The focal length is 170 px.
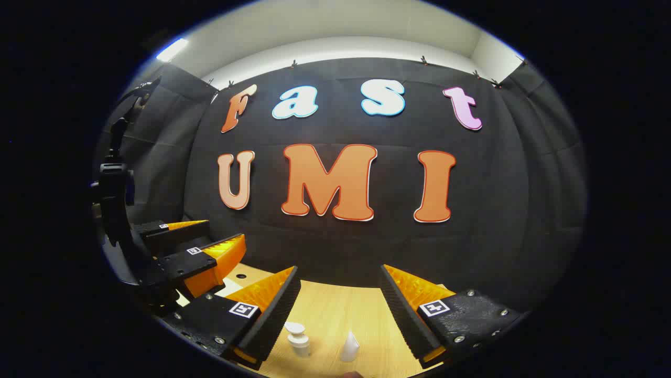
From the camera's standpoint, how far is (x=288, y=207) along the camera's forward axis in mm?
665

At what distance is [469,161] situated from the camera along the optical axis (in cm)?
52.9

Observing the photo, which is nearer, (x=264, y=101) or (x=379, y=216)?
(x=379, y=216)

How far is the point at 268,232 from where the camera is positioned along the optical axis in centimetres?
70.0

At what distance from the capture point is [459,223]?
54.4cm

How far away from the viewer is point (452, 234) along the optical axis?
550mm

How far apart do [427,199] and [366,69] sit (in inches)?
29.08

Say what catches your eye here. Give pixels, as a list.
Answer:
- pointed white tube [350,346]
- small pump bottle [299,338]

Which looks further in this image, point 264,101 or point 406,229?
point 264,101

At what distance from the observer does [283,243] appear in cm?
69.0

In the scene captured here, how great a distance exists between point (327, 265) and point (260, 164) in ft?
1.912

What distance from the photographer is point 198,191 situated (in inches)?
30.73

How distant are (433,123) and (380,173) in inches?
13.35

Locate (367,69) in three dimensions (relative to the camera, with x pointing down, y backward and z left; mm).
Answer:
(-687, -604, -147)

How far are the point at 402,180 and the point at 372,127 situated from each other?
0.255 m

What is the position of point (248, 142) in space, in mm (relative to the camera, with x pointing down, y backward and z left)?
(-286, -722, 441)

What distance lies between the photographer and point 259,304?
0.249ft

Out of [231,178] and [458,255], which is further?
[231,178]
